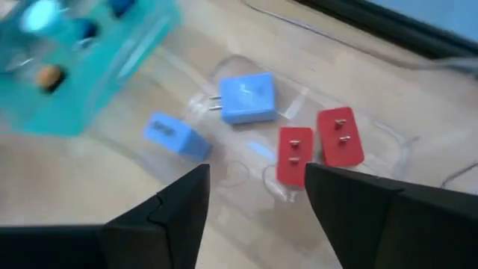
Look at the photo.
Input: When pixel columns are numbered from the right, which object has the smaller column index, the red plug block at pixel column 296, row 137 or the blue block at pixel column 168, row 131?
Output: the red plug block
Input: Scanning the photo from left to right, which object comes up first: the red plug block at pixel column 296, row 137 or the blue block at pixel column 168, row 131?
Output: the blue block
